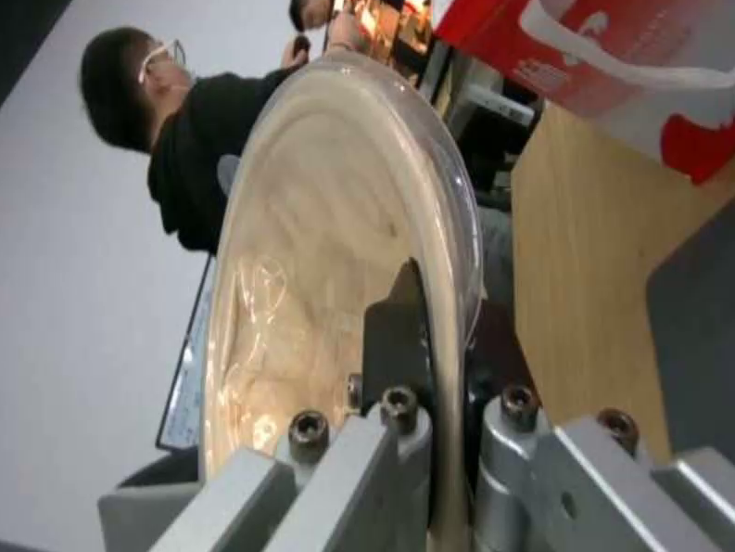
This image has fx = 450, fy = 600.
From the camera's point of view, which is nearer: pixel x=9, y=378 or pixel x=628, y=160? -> pixel x=628, y=160
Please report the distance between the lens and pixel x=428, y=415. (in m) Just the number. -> 0.10
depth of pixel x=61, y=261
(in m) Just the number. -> 2.94
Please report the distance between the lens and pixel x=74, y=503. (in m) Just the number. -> 2.46
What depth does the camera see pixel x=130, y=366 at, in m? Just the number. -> 2.74
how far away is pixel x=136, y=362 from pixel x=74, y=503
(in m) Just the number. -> 0.64
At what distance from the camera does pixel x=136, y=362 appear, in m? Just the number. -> 2.75
